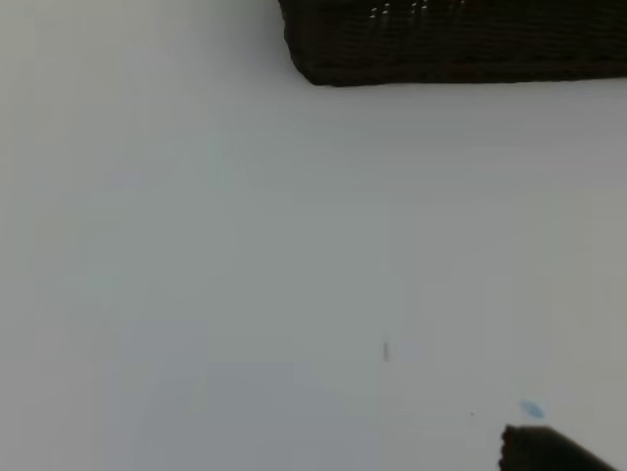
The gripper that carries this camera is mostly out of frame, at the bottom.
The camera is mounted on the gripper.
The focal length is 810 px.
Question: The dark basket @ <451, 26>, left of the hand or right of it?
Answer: right

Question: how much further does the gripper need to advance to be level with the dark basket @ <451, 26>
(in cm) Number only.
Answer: 38.6

